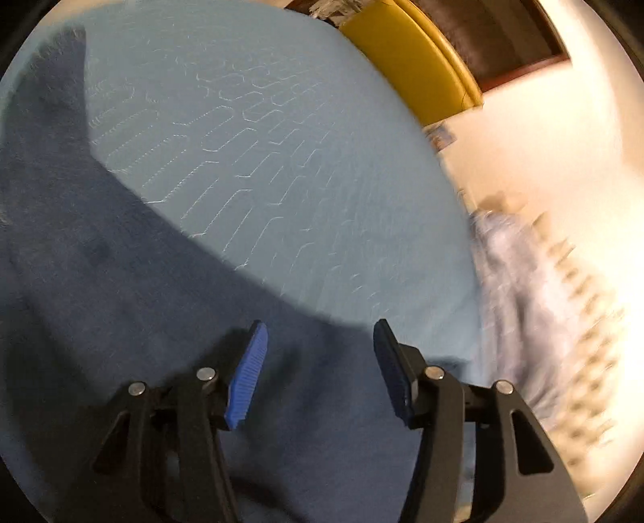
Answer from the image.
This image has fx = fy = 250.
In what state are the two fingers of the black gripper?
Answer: Open and apart
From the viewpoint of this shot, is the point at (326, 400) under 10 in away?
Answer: yes
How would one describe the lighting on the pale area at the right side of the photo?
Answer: Bright and warm
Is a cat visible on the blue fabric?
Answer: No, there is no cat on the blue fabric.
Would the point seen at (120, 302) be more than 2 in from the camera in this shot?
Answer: yes
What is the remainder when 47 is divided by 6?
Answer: Five
